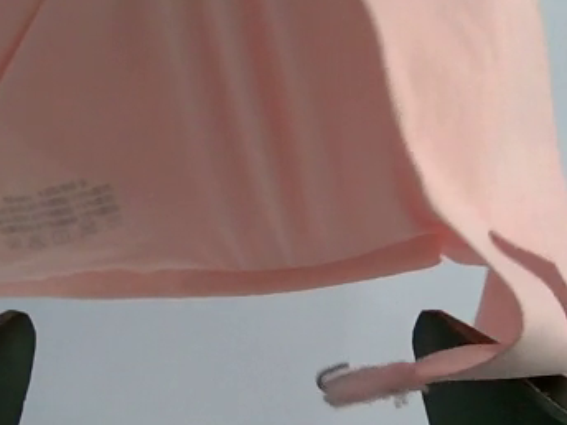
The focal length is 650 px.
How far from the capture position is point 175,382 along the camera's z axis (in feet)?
1.99

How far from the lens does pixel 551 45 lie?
79.1cm

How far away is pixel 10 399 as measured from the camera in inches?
5.11

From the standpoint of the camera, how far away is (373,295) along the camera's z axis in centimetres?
67.0

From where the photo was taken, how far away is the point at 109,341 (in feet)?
1.99

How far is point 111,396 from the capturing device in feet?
1.94

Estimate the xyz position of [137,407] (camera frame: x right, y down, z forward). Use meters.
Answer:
(-0.138, 0.184, 0.594)

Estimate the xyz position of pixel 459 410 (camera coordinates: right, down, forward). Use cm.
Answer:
(3.3, 3.8, 12.4)

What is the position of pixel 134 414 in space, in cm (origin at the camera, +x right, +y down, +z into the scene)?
(-14.0, 19.0, 59.2)

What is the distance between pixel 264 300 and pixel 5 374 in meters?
0.52

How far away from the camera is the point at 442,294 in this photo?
0.68 m

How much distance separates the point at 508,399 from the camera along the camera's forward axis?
102 millimetres

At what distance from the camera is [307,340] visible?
0.64 m
